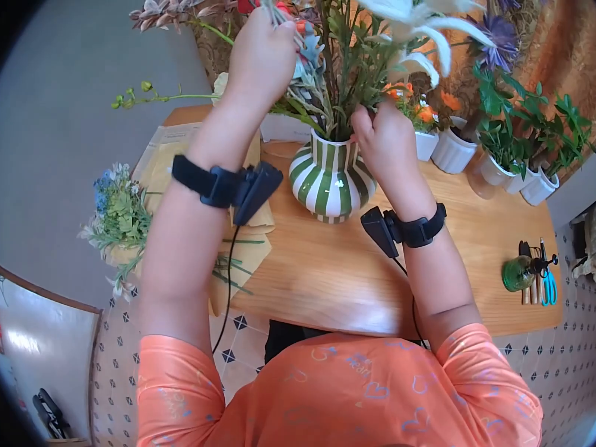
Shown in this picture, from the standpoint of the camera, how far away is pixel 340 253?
0.419 metres

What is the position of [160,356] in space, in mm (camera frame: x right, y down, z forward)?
(-131, 122, 158)

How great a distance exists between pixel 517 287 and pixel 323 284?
43.1 cm

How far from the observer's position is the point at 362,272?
404mm

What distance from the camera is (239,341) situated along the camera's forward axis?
102.8 cm

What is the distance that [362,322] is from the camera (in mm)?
372

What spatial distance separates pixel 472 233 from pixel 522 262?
0.148 m

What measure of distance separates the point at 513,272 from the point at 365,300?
1.168 ft

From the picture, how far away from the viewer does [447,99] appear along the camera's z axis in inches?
13.75

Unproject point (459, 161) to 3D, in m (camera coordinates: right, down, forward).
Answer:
(0.383, -0.149, 0.436)

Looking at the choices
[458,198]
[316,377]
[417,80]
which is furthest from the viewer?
[417,80]

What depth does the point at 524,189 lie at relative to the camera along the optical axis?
412 millimetres

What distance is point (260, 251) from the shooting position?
1.444 feet

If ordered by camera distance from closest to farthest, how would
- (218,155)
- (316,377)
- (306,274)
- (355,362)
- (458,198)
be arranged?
1. (218,155)
2. (316,377)
3. (355,362)
4. (306,274)
5. (458,198)

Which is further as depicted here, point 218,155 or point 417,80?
point 417,80

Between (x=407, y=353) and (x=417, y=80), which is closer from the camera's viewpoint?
(x=407, y=353)

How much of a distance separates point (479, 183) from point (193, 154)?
638mm

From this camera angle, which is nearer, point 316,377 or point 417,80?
point 316,377

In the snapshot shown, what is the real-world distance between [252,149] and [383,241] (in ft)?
1.220

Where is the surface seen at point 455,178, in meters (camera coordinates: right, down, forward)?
(0.399, -0.116, 0.479)

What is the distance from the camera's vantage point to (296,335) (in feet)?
1.911

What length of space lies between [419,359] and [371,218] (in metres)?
0.188

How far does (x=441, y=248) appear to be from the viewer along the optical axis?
0.757ft
